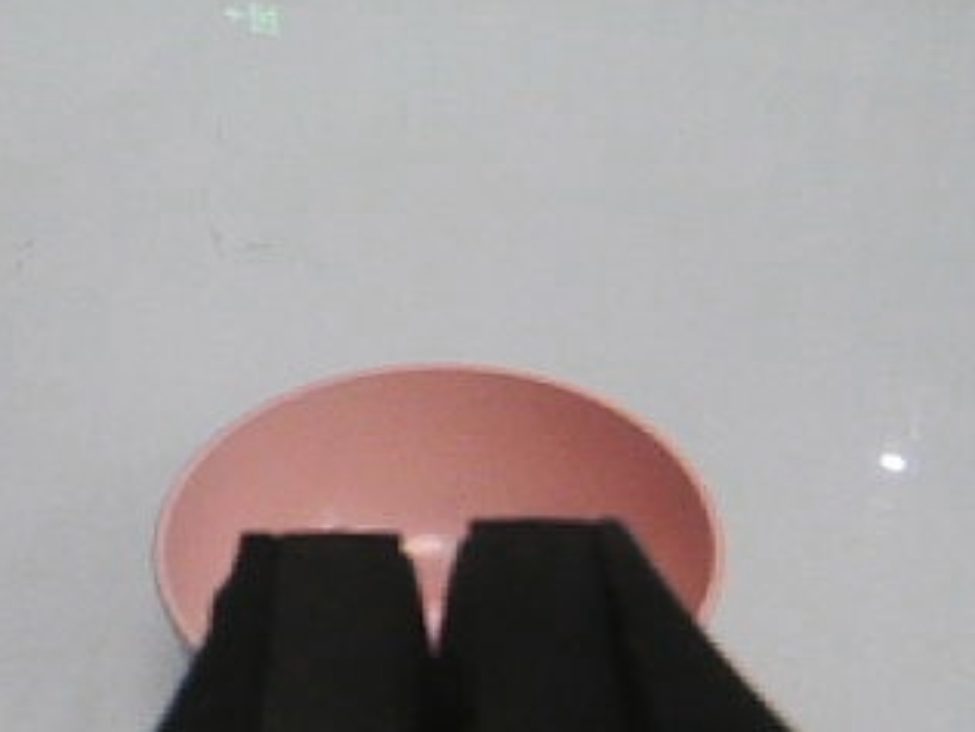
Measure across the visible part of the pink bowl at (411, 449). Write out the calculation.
Physical size ≈ 13.8 cm
Edge pixels: (165, 512), (698, 484)
Size in pixels = √((698 − 165)² + (512 − 484)²) = 534 px
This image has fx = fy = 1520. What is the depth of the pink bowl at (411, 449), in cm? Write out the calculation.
Depth = focal length × physical size ÷ size in pixels = 1520 × 13.8 ÷ 534 = 39.3 cm
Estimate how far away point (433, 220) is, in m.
0.620
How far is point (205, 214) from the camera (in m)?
0.626
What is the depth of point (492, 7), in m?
0.834
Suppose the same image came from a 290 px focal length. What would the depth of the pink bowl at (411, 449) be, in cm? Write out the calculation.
Depth = focal length × physical size ÷ size in pixels = 290 × 13.8 ÷ 534 = 7.5 cm
